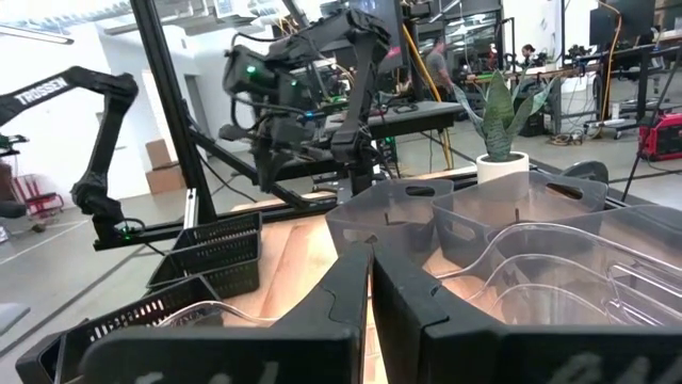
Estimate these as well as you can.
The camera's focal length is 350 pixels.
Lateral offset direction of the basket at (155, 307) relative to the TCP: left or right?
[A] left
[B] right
A
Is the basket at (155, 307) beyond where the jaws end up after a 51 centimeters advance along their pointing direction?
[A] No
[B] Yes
A
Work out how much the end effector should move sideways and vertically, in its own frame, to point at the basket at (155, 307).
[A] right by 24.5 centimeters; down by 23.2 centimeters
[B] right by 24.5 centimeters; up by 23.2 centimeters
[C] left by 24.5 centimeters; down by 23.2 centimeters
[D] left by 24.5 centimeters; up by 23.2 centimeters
C
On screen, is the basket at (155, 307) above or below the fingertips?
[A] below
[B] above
A
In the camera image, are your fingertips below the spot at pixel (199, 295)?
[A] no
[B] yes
A
